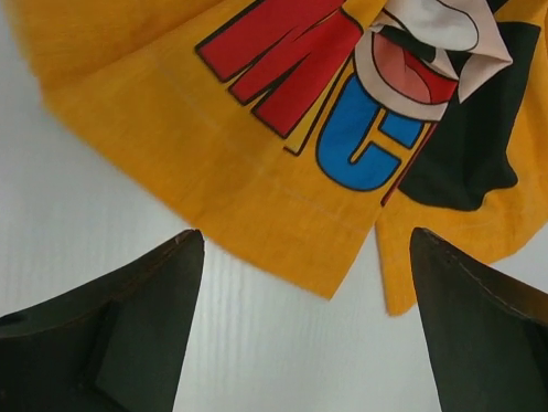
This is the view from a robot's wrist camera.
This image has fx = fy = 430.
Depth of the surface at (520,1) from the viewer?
0.267 m
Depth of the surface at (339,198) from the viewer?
0.270 m
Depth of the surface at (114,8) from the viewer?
0.197 m
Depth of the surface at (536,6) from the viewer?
0.263 m
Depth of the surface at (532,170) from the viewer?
0.353 m
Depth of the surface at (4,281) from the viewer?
0.203 m
